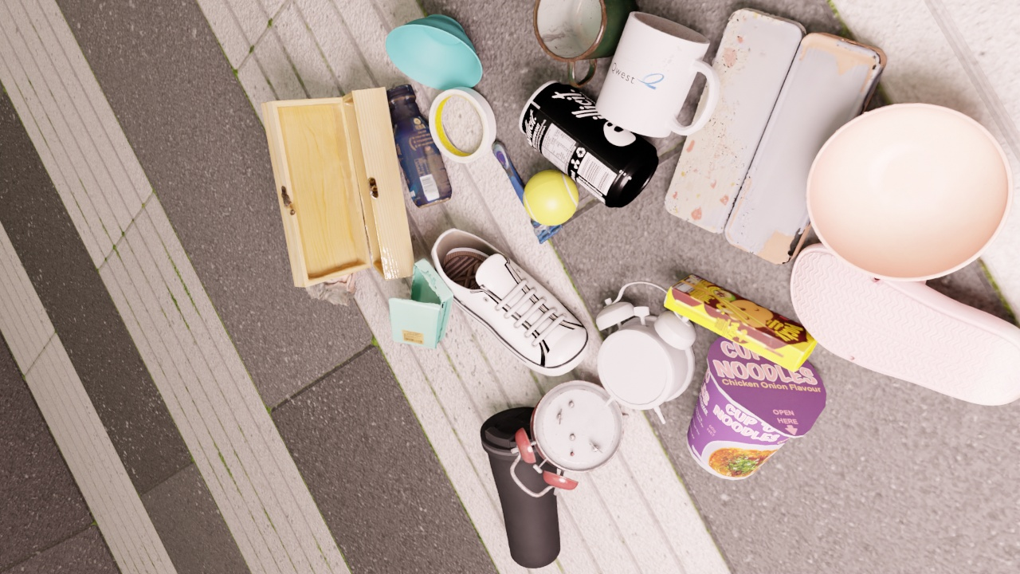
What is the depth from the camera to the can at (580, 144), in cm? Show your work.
Edges: (529, 98), (645, 187)
Physical size parallel to the image plane ≈ 16.1 cm
Apparent size = √((645 - 529)² + (187 - 98)²) = 146 px
Focal length ≈ 730 px
Distance from the camera = focal length × physical size / apparent size = 730 × 16.1 / 146 = 80.5 cm
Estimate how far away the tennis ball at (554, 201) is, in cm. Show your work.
Edges: (551, 169), (551, 226)
Physical size parallel to the image plane ≈ 6.7 cm
Apparent size = 226 - 169 = 57 px
Distance from the camera = focal length × physical size / apparent size = 730 × 6.7 / 57 = 85.8 cm
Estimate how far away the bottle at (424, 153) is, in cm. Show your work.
Edges: (396, 85), (435, 203)
Physical size parallel to the image plane ≈ 16.4 cm
Apparent size = √((435 - 396)² + (203 - 85)²) = 124 px
Distance from the camera = focal length × physical size / apparent size = 730 × 16.4 / 124 = 96.5 cm
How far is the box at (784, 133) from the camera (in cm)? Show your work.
Edges: (829, 33), (737, 248)
Physical size parallel to the image plane ≈ 22.8 cm
Apparent size = √((829 - 737)² + (248 - 33)²) = 234 px
Distance from the camera = focal length × physical size / apparent size = 730 × 22.8 / 234 = 71.1 cm
